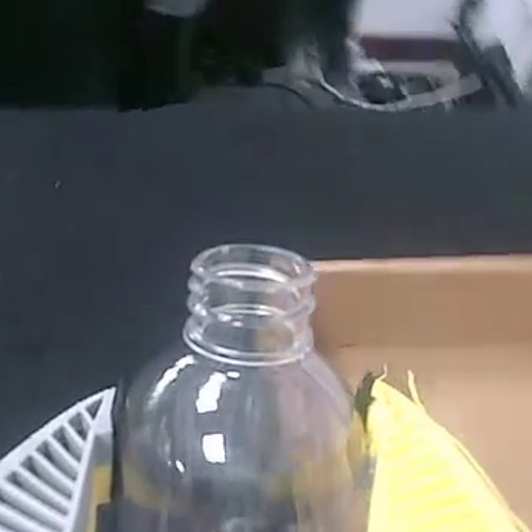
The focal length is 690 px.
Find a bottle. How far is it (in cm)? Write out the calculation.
Pixel: (237, 471)
Endpoints: (120, 464), (355, 462)
Size in pixels = sqrt((355 - 120)**2 + (464 - 462)**2) = 235 px
Physical size ~ 3.9 cm
Distance = focal length * physical size / size in pixels = 690 * 3.9 / 235 = 11.5 cm
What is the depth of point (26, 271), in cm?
35.5
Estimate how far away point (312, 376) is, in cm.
11.1
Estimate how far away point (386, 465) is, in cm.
11.0
